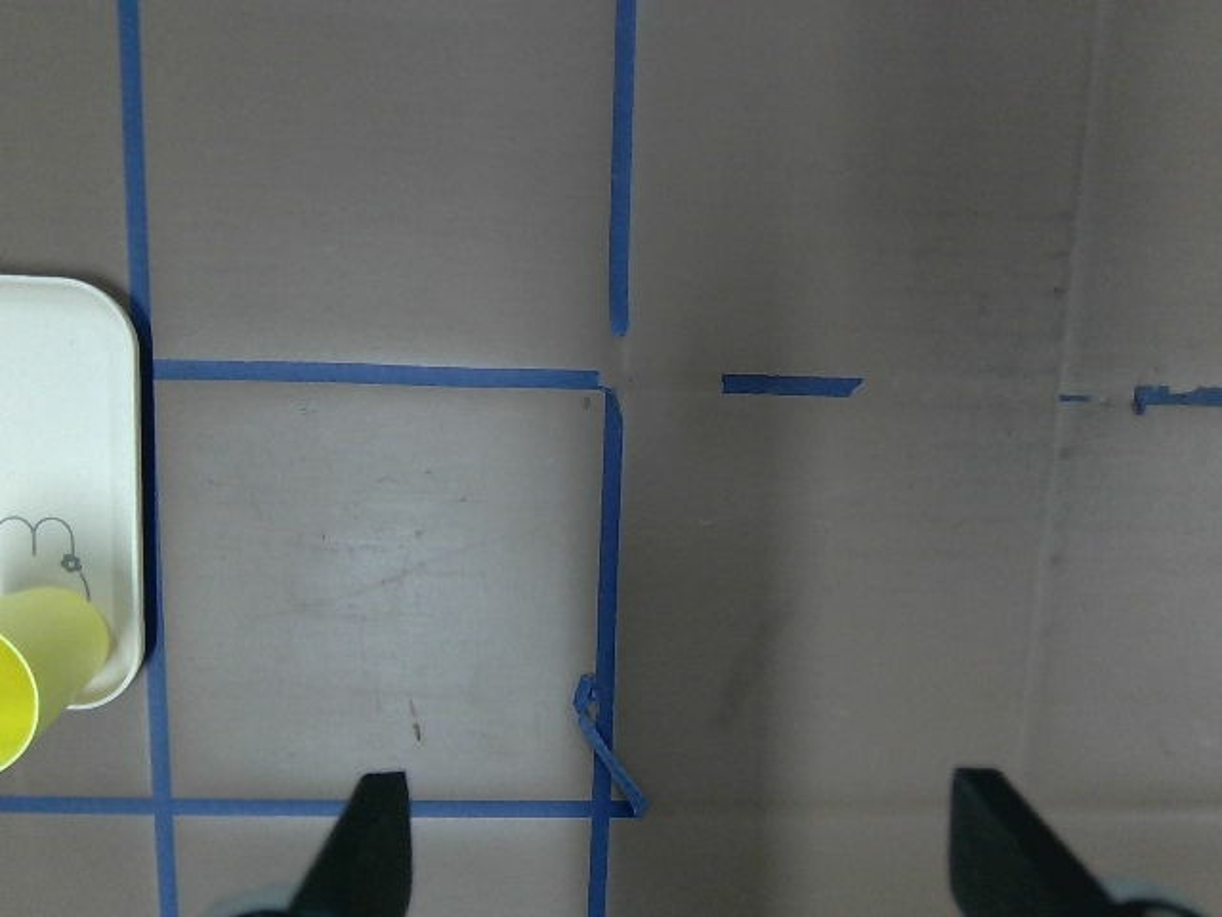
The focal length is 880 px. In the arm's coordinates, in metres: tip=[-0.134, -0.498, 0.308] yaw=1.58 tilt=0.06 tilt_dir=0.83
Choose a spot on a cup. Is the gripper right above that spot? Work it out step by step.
Cup: pixel (52, 635)
Where the gripper would land: (615, 486)
Offset right in the image ≈ -0.267 m
Offset up in the image ≈ -0.059 m
Image right, in the arm's axes = (cos(yaw), sin(yaw)) = (cos(1.58), sin(1.58)) = (-0.009, 1.000)
Image up, in the arm's axes = (-sin(yaw), cos(yaw)) = (-1.000, -0.009)
Move = offset right × image right + offset up × image up = -0.267 × (-0.009, 1.000) + (-0.059) × (-1.000, -0.009) = (0.061, -0.266) m
Target = tip + move = (-0.134, -0.498) + (0.061, -0.266) = (-0.073, -0.764) m
Distance to move = √(0.061² + (-0.266)²) = 0.273 m
Lined up (within 0.02 m)? 0.273 ≥ 0.02, so no
